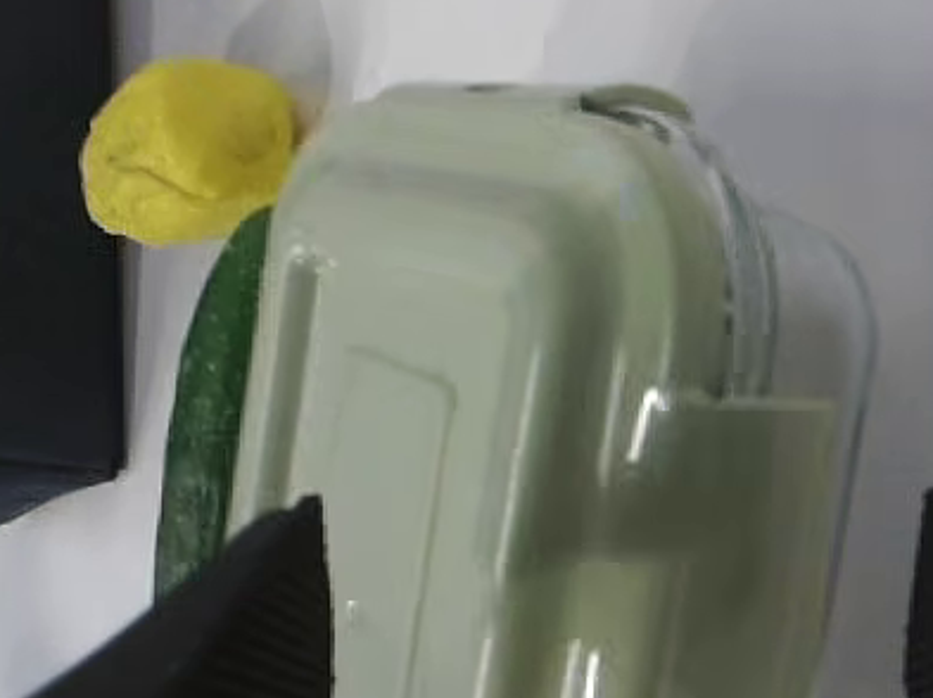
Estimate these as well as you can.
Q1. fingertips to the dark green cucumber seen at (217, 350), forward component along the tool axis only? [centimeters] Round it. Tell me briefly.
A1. About 14 centimeters, forward only.

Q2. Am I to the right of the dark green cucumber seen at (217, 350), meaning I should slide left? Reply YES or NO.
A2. YES

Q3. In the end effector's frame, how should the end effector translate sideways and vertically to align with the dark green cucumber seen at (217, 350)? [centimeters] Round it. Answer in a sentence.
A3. Move the gripper 9 centimeters left and 4 centimeters down.

